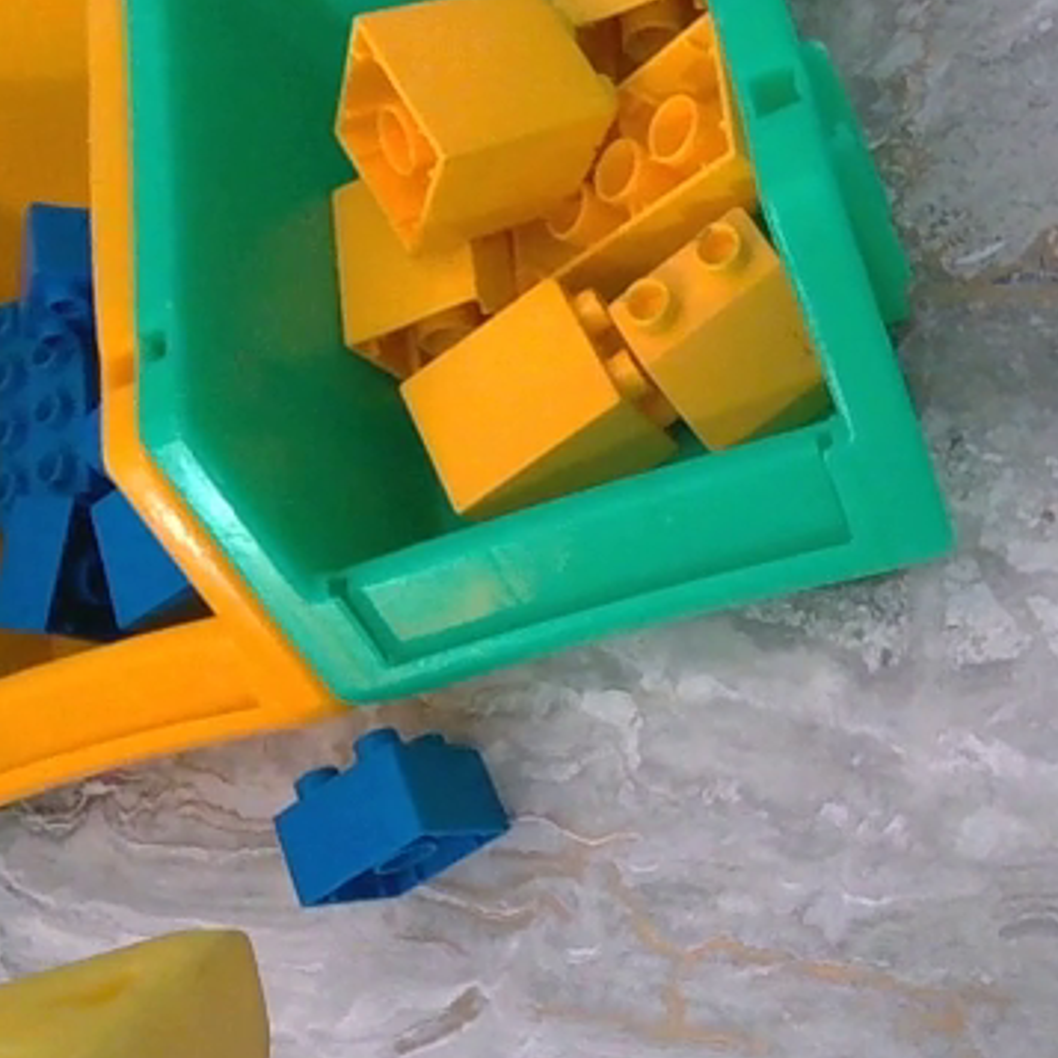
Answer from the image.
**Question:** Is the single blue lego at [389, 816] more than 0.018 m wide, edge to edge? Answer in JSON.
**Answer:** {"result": true}

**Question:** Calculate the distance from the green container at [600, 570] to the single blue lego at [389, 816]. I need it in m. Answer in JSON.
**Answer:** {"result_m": 0.064}

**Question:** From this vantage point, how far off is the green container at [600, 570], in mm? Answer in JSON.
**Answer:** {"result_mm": 199}

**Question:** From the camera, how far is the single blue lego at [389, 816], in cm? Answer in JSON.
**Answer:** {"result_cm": 21.6}

